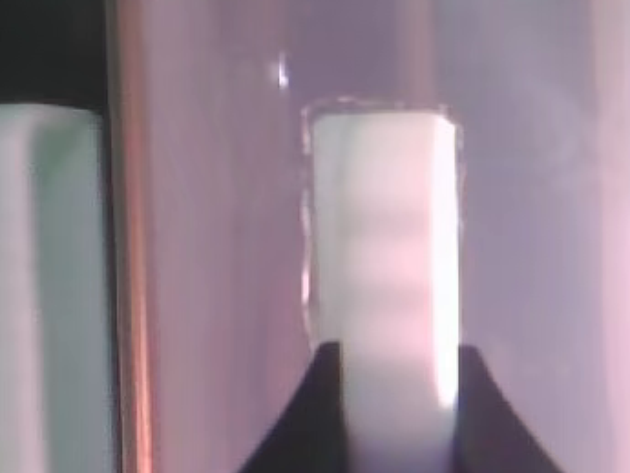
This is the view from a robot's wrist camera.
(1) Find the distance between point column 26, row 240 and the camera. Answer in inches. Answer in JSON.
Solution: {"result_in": 8.3}
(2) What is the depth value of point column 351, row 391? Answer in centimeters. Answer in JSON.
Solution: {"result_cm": 10.2}
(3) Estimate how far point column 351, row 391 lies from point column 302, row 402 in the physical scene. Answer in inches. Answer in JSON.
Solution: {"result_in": 0.2}
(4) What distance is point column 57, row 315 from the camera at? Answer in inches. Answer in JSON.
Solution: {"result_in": 8.5}
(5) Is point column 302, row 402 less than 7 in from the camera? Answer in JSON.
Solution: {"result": true}
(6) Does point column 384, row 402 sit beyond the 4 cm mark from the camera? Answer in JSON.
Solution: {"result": true}
